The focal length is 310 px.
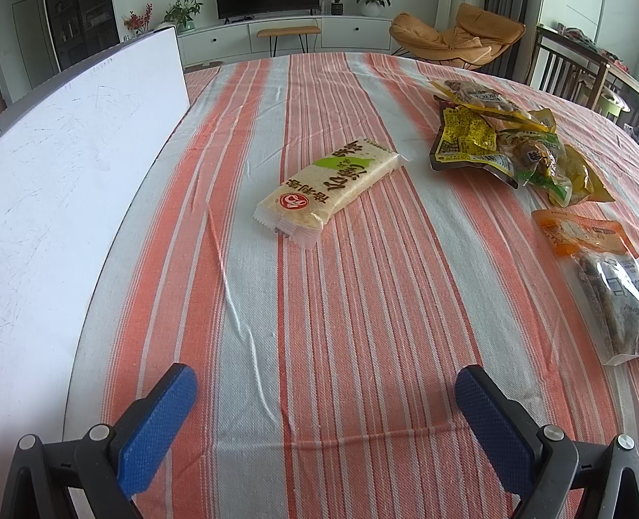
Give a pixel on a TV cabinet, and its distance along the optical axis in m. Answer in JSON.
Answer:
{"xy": [221, 41], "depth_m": 1.998}

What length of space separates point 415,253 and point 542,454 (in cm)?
11.7

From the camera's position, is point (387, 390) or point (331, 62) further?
point (331, 62)

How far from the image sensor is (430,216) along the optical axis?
0.568ft

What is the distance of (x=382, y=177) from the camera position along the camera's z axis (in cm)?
18.7

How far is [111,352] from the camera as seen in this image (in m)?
0.118

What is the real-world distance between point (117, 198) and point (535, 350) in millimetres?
258

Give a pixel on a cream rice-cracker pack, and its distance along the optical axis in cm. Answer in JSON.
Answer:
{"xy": [328, 186], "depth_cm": 16.5}

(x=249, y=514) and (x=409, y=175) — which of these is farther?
(x=409, y=175)

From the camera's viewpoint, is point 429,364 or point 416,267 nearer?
point 429,364

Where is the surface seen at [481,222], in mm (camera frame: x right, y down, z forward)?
(100, -25, 171)

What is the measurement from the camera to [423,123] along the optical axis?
0.839 feet

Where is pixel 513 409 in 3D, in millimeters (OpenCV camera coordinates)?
(59, 44, 70)

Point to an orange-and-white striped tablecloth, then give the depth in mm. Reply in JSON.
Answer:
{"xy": [321, 315], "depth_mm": 132}

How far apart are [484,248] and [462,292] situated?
3.8 cm

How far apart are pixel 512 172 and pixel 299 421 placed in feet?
0.678

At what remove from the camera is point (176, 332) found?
4.99 inches

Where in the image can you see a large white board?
(33,216)

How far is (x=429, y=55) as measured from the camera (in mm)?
1412

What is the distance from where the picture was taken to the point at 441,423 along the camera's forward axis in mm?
99

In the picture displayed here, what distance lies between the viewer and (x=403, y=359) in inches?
4.65
